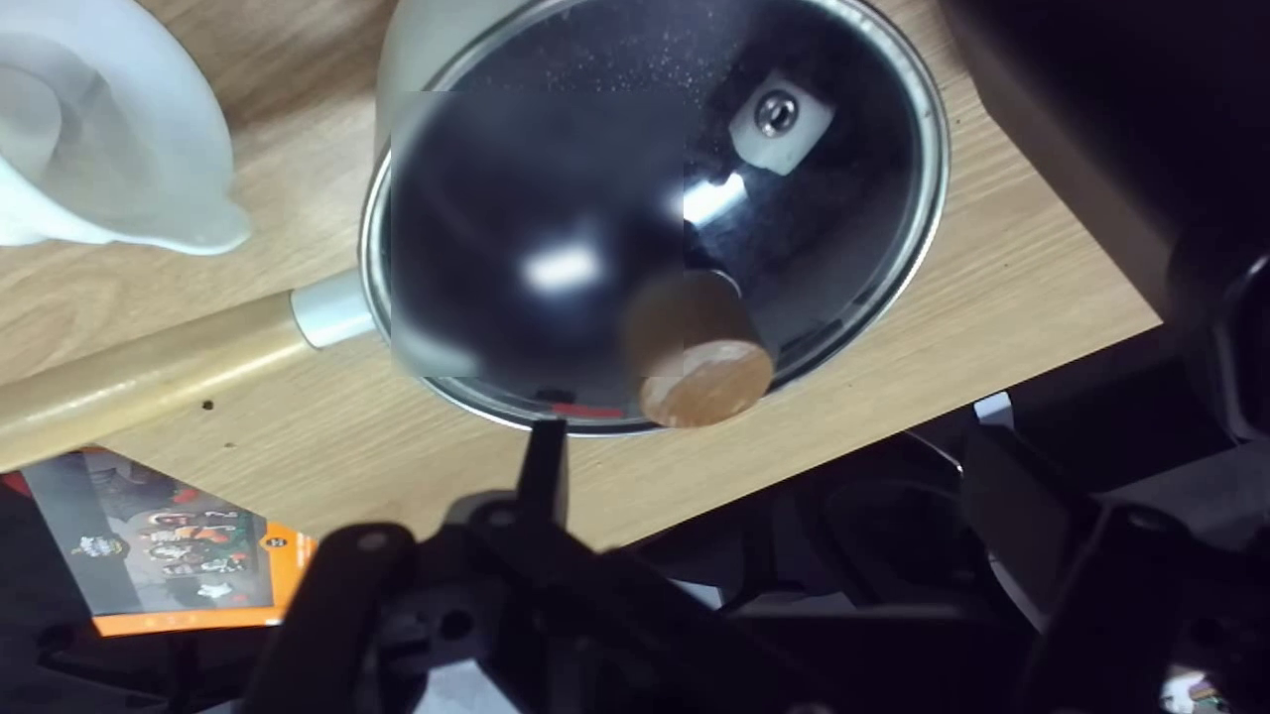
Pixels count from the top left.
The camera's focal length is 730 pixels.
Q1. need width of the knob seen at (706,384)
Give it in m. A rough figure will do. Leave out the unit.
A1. 0.03

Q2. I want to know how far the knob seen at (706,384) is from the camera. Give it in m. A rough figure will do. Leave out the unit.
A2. 0.18

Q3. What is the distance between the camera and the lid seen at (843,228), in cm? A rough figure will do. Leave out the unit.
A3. 21

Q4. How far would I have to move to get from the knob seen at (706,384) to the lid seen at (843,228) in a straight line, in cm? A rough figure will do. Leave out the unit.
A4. 7

